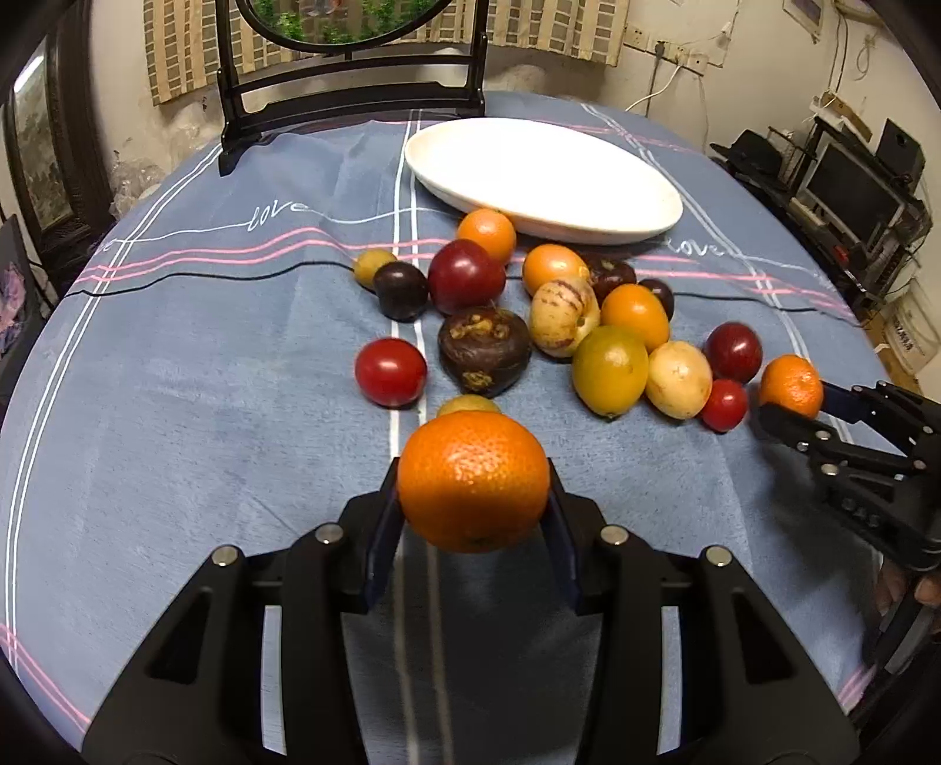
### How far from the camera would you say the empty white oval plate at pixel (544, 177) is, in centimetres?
approx. 30.6 centimetres

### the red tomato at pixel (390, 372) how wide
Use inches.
approx. 1.3 inches

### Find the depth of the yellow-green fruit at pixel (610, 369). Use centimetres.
approx. 15.0 centimetres

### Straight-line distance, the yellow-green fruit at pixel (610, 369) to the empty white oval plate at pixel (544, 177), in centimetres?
approx. 24.4 centimetres

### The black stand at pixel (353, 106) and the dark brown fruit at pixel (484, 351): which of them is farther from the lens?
the black stand

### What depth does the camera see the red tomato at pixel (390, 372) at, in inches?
approx. 5.8 inches

